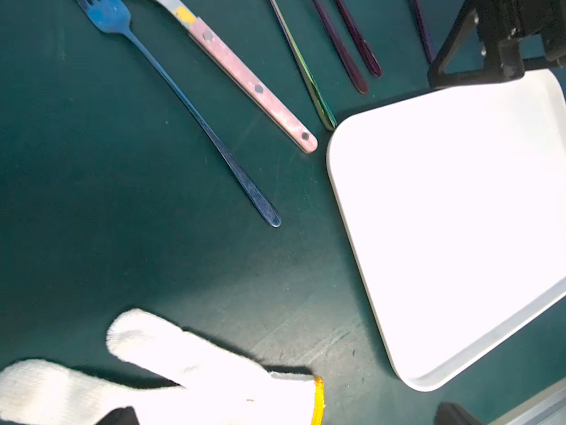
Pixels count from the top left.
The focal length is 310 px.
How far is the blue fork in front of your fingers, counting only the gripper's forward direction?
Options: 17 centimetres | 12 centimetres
17 centimetres
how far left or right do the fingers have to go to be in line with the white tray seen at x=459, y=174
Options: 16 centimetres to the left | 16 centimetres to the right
16 centimetres to the right
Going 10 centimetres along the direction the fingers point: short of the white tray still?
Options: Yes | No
Yes
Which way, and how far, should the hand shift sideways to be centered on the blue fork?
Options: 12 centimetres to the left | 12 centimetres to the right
12 centimetres to the left
